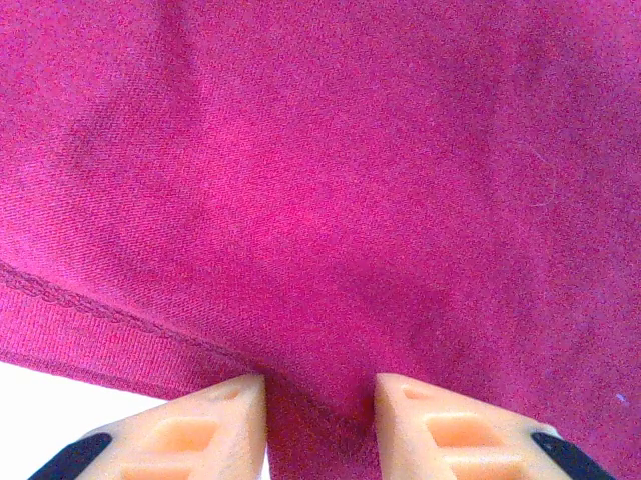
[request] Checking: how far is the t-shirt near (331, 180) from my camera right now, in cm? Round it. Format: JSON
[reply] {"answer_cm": 9}
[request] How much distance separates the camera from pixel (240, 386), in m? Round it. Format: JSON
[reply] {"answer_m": 0.08}
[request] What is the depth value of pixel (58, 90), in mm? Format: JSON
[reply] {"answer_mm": 78}
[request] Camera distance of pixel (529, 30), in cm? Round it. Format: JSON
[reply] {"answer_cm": 10}
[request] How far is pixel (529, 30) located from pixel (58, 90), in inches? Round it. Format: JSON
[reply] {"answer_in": 4}
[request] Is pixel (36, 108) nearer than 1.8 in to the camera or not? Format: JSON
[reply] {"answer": false}
